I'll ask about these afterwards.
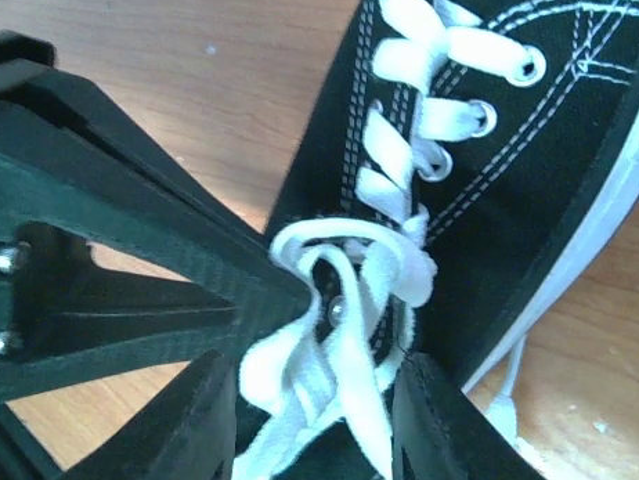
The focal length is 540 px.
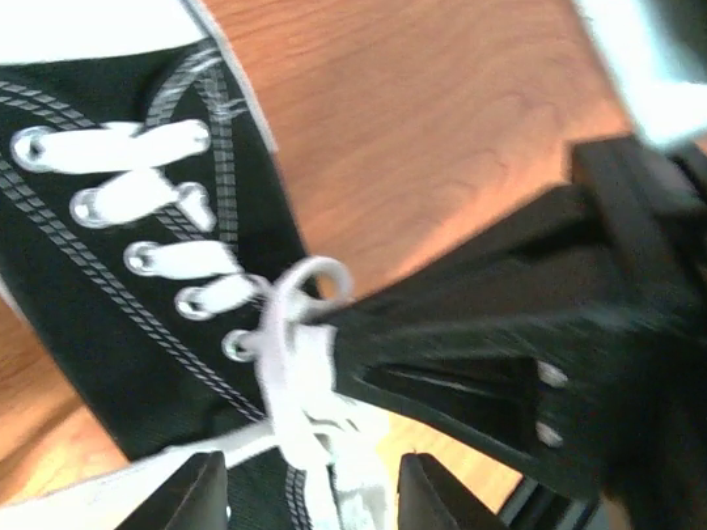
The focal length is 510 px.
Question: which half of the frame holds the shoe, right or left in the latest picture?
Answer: Left.

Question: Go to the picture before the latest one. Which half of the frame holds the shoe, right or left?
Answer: Right.

